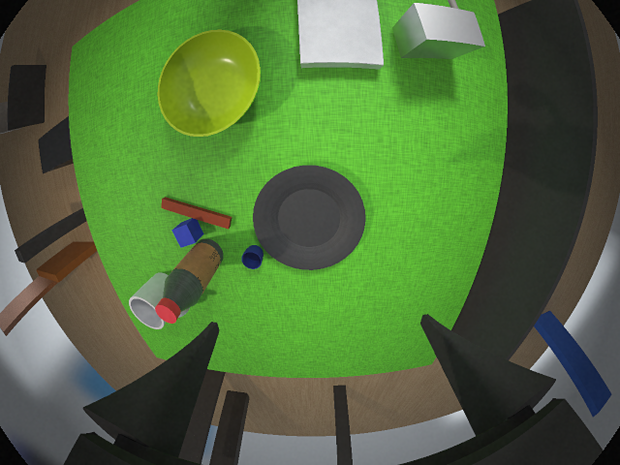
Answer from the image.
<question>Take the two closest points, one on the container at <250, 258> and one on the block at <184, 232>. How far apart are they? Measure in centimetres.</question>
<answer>7.4 cm</answer>
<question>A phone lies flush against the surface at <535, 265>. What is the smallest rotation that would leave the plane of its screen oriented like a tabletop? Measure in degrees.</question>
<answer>90°</answer>
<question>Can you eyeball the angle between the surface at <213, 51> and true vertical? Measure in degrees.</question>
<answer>47°</answer>
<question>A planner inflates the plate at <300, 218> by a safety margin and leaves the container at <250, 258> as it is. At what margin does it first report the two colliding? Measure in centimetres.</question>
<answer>0.8 cm</answer>
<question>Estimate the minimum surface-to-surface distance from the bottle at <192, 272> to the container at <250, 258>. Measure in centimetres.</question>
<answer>3.9 cm</answer>
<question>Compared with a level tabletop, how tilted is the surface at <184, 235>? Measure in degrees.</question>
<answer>1°</answer>
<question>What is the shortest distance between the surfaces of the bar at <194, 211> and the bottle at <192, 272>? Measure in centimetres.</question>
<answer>3.3 cm</answer>
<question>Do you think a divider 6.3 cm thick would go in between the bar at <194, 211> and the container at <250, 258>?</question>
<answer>No</answer>
